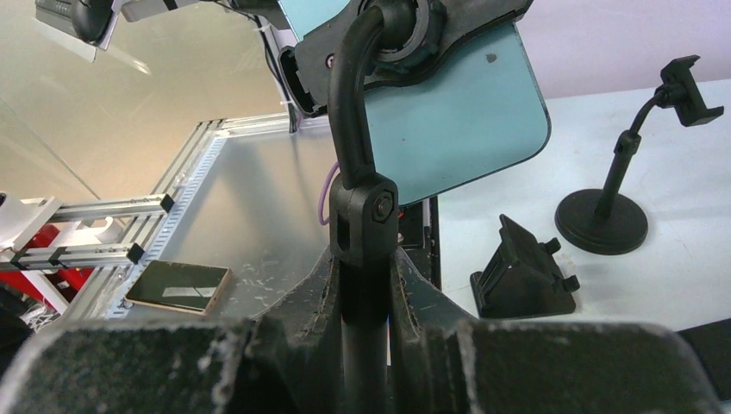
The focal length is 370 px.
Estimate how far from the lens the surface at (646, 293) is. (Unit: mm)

439

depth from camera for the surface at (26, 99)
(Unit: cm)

117.8

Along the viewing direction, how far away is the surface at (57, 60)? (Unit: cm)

109.1

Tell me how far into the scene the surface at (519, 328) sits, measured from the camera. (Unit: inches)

1.3

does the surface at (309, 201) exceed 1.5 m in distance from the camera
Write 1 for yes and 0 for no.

0

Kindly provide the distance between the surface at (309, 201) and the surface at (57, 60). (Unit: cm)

101.7

